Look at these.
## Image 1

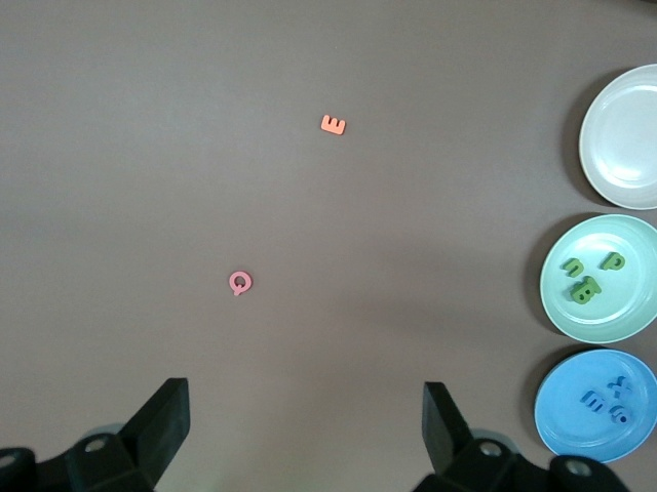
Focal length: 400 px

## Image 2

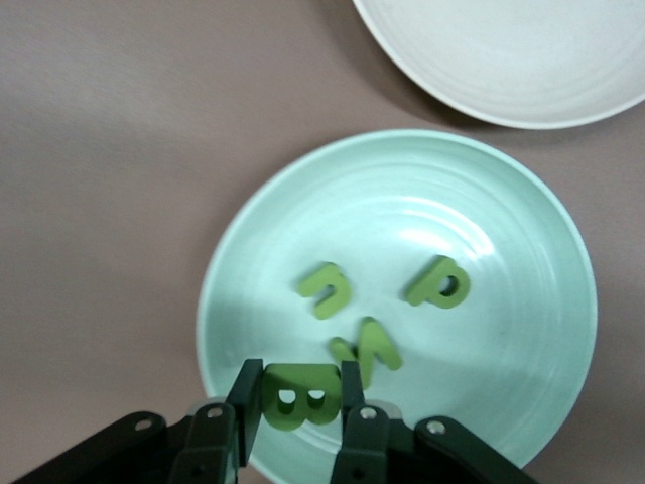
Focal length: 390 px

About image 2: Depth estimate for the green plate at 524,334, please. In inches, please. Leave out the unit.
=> 8.5
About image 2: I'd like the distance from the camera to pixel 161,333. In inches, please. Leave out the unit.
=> 8.3
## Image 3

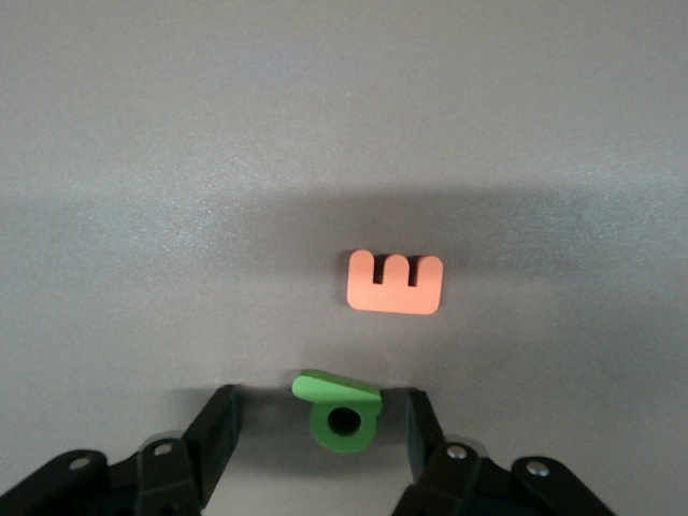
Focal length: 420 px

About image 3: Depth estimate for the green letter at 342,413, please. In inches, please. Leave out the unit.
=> 6.1
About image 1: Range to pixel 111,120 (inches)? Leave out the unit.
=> 22.5
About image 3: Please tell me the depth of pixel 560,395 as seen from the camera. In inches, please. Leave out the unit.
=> 6.0
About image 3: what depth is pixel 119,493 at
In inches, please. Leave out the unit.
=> 4.0
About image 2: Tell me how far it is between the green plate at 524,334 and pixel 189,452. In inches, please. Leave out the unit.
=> 7.5
